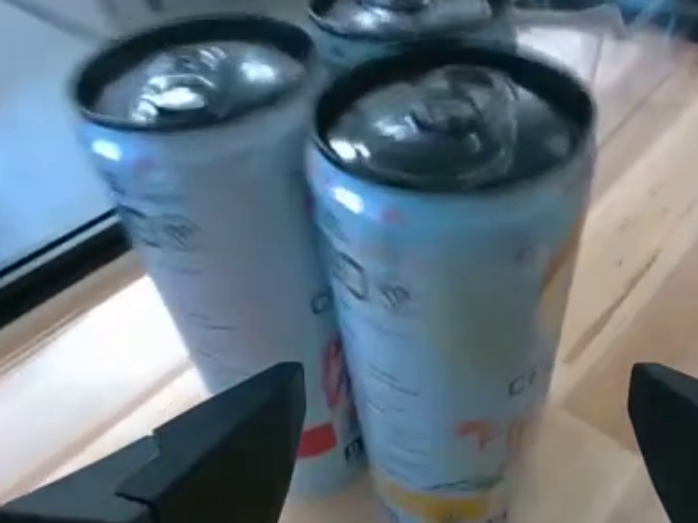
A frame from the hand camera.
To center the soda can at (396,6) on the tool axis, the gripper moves 17 mm to the left and 73 mm up.
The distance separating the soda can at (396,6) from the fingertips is 99 mm.
